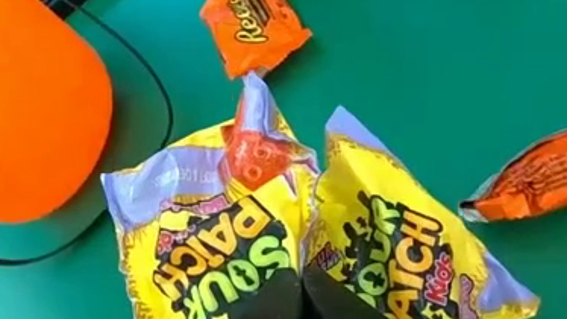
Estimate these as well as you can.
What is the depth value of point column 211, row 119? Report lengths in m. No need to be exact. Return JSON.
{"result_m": 0.31}
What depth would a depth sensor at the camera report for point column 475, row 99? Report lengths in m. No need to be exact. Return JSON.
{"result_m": 0.23}
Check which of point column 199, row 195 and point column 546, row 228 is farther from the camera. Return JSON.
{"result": "point column 546, row 228"}
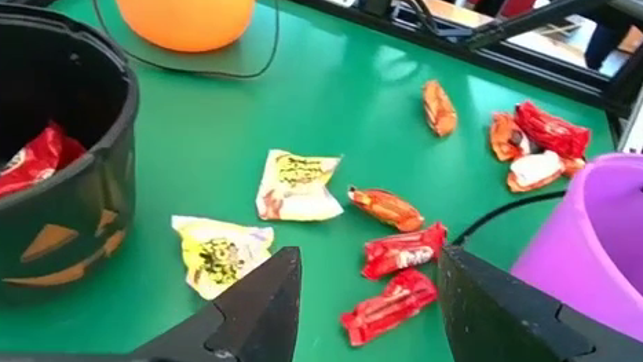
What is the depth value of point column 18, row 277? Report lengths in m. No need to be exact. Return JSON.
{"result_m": 0.24}
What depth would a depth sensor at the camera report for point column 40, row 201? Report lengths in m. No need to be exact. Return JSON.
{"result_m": 0.21}
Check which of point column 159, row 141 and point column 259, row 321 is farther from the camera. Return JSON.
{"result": "point column 159, row 141"}
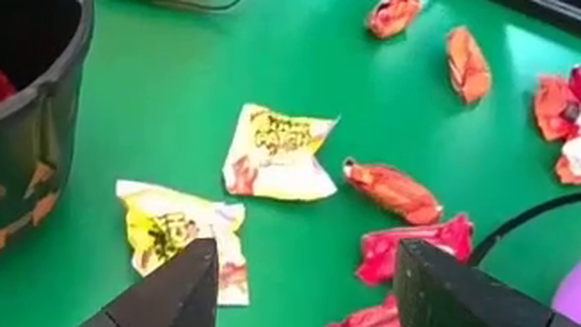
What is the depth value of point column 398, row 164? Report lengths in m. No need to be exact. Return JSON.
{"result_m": 0.44}
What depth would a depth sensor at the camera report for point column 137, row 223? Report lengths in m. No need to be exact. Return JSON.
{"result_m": 0.33}
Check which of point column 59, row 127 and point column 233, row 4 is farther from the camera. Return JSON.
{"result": "point column 233, row 4"}
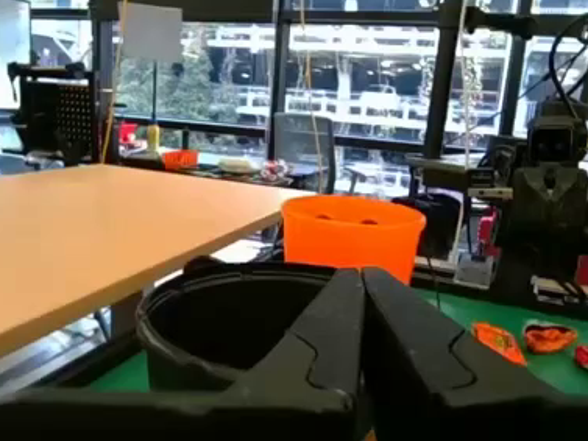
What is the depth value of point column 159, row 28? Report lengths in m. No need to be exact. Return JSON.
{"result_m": 2.91}
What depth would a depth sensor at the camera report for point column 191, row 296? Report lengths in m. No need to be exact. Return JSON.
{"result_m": 0.37}
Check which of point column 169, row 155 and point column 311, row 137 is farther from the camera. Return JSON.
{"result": "point column 311, row 137"}
